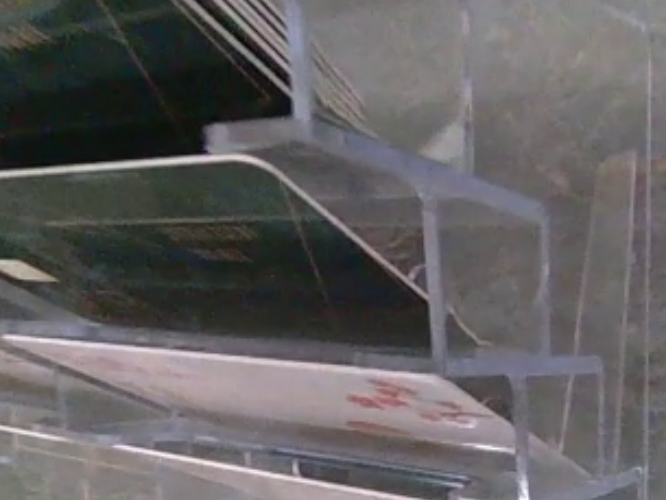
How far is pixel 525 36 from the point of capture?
0.531 feet

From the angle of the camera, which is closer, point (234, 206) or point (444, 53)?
point (234, 206)

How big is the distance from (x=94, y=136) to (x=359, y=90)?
8.8 centimetres

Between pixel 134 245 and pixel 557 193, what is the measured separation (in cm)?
8.4

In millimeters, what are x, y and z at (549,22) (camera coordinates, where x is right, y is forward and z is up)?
(40, 159, 42)

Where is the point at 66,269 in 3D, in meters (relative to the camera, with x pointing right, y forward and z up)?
(-0.039, 0.131, -0.003)

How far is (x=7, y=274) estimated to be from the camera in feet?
0.47

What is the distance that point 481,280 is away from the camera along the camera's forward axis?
17.1cm

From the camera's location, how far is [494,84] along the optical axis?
0.547 ft

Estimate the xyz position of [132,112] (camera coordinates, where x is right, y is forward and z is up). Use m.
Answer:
(-0.022, 0.099, 0.015)

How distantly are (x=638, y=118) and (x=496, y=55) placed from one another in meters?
0.03

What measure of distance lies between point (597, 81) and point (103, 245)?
0.09 m

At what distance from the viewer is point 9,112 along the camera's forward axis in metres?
0.11

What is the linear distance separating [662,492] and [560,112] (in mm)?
74

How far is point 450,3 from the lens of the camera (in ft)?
0.56

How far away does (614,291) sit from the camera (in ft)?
0.51

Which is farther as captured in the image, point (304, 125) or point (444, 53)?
point (444, 53)

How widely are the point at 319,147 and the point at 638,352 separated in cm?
9.9

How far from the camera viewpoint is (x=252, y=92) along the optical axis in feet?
0.29

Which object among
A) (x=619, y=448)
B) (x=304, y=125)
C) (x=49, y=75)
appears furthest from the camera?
(x=619, y=448)

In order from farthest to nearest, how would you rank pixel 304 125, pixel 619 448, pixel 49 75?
pixel 619 448, pixel 49 75, pixel 304 125

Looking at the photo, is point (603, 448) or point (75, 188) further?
point (603, 448)

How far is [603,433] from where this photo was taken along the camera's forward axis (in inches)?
6.19
